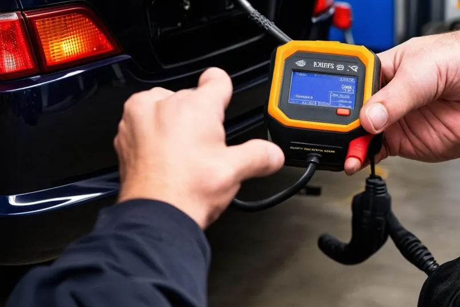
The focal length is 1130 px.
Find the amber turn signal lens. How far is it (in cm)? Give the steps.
Location: (70, 36)
Opposite edges: (33, 29), (117, 45)
Span in pixels = √((117 - 33)² + (45 - 29)²) = 86 px
Physical span ≈ 21.2 cm
Distance = focal length × physical span / span in pixels = 1130 × 21.2 / 86 = 278.6 cm
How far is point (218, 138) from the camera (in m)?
1.750
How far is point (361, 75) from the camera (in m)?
2.250
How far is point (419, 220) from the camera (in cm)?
417.2
